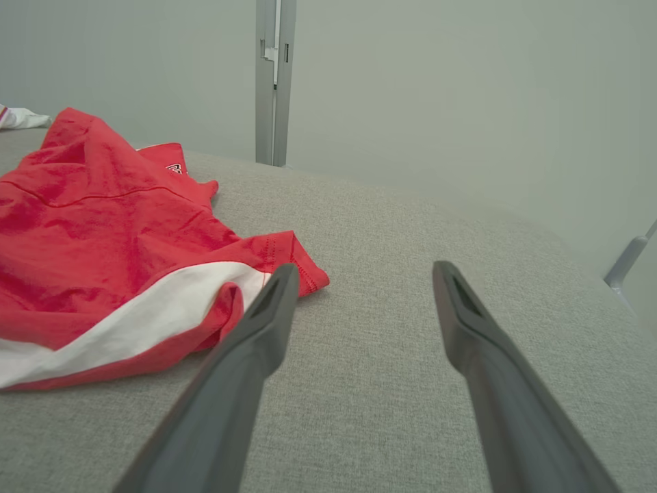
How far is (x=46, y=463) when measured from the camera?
0.559 ft

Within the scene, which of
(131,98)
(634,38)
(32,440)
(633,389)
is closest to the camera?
(32,440)

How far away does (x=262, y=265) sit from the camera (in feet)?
0.817

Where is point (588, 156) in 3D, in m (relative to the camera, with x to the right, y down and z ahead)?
(0.605, -0.210, 0.734)

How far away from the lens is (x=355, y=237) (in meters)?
0.351

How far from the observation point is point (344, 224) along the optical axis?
369 mm

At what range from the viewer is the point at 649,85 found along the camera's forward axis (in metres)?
0.637

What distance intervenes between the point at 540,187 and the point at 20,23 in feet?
4.018

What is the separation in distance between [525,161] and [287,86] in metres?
0.571

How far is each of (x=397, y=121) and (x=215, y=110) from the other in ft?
1.352

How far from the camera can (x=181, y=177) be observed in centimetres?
30.6

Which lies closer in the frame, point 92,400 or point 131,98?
point 92,400

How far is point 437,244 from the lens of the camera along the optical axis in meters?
0.367

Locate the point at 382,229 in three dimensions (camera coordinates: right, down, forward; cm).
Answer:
(6.0, -1.8, 37.3)

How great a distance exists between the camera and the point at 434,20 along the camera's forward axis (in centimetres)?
63.4

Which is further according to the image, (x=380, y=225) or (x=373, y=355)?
(x=380, y=225)

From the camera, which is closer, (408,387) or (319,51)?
(408,387)

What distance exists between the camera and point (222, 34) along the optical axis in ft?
2.267

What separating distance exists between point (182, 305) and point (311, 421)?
101 mm

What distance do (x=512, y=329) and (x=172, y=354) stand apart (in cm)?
25.8

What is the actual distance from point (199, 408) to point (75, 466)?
0.554 ft

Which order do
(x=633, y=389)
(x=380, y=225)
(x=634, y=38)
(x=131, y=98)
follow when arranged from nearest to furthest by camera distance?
(x=633, y=389), (x=380, y=225), (x=634, y=38), (x=131, y=98)

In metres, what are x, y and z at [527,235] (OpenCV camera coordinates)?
(0.267, -0.014, 0.435)
